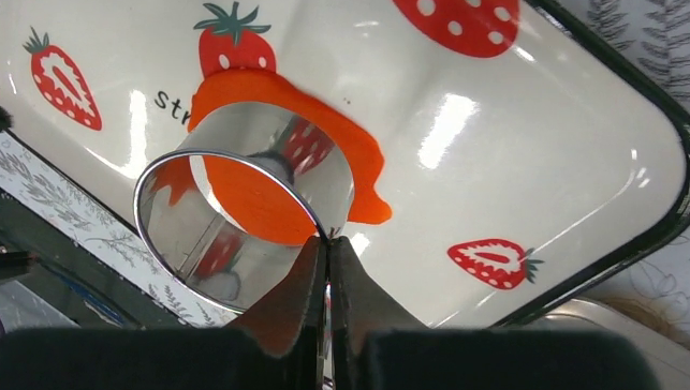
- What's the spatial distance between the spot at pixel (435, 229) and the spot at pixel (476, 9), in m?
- 0.11 m
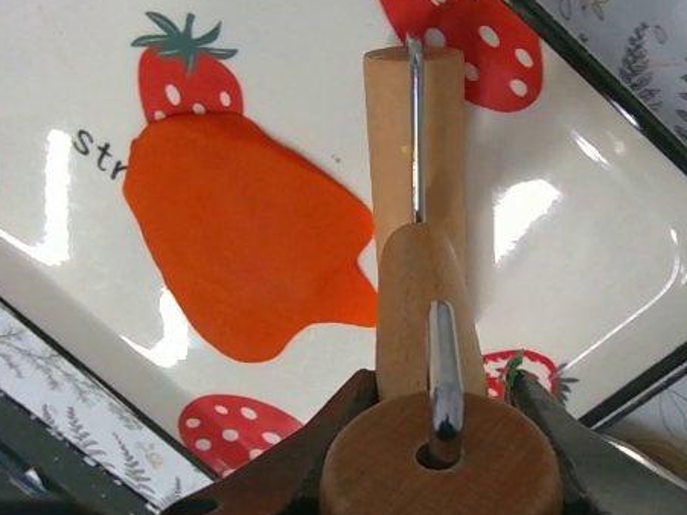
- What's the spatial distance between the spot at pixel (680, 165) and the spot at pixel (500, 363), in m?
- 0.10 m
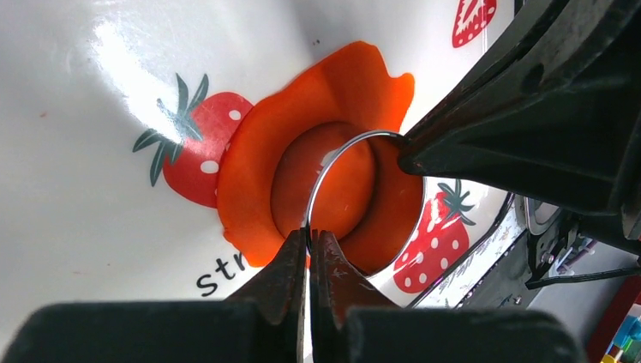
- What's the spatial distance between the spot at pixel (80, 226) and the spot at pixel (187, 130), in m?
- 0.05 m
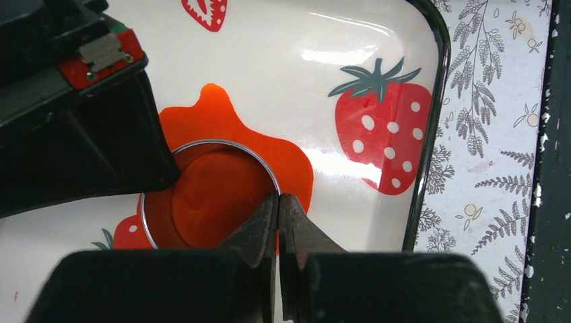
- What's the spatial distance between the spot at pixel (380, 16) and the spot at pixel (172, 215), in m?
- 0.18 m
